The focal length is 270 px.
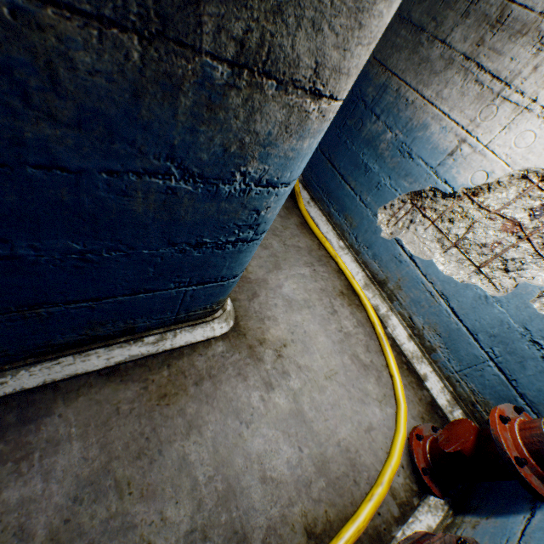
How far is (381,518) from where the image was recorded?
1697mm

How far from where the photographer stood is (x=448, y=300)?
2.36 metres

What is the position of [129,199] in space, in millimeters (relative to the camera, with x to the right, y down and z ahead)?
(-434, -222, 830)

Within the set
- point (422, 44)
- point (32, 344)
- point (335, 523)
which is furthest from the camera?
point (422, 44)

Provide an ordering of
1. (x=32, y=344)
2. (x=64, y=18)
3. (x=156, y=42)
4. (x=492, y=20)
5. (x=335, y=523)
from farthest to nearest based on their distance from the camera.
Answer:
(x=492, y=20) > (x=335, y=523) > (x=32, y=344) > (x=156, y=42) > (x=64, y=18)

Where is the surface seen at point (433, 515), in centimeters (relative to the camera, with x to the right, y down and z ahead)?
(103, 156, 174)

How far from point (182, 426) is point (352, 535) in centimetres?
113

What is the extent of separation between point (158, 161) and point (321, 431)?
6.26 ft

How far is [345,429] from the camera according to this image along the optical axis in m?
1.95

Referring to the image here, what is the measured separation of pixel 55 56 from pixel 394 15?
3084 millimetres

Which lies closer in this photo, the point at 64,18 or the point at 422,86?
the point at 64,18

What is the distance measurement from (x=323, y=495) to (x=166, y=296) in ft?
4.96

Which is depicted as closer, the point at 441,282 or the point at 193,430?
the point at 193,430

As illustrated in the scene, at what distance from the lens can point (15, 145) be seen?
0.60m

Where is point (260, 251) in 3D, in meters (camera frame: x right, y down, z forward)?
(-0.11, -0.21, 2.70)

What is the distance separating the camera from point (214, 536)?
133cm

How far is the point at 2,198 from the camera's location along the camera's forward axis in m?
0.67

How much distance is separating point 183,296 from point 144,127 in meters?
0.93

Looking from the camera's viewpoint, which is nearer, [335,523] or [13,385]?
[13,385]

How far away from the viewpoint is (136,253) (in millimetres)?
1035

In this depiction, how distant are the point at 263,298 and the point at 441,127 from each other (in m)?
2.05

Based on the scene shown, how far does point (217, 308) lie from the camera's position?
5.93 ft

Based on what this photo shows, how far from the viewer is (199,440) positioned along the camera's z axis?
154 centimetres
